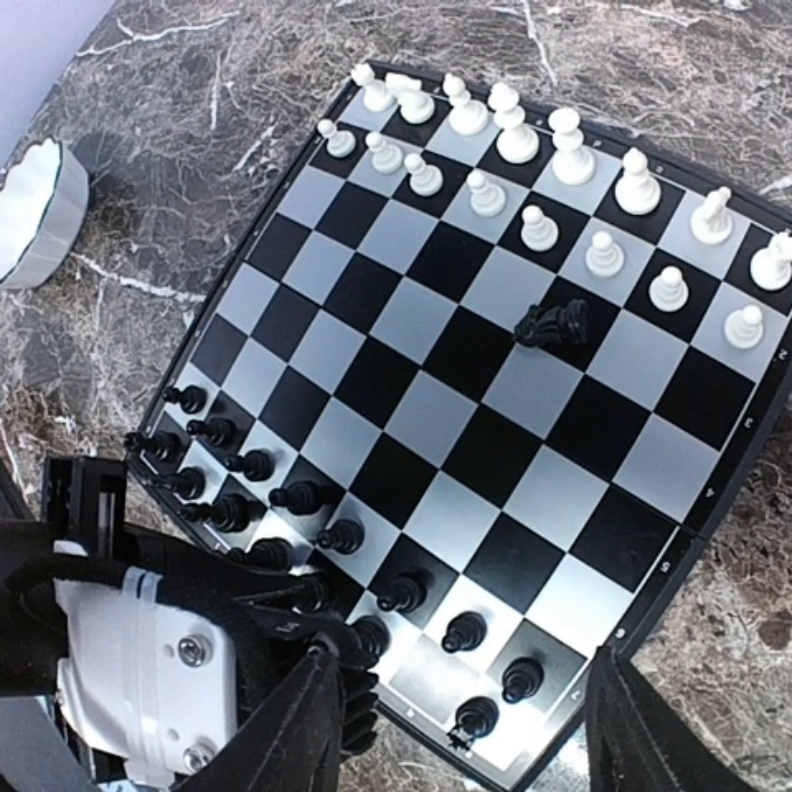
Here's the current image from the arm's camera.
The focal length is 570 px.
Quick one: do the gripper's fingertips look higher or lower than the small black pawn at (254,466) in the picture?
Lower.

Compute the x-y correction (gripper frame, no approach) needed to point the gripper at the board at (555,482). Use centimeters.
Right: 3.7 centimeters, down: 3.9 centimeters.

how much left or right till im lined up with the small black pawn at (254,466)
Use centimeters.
Left: 9.9 centimeters.

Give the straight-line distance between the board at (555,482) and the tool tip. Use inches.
5.3 inches.

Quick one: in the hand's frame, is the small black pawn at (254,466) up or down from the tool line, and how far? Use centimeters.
Down: 5.3 centimeters.

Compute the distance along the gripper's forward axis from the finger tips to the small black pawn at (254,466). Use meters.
0.155 meters.

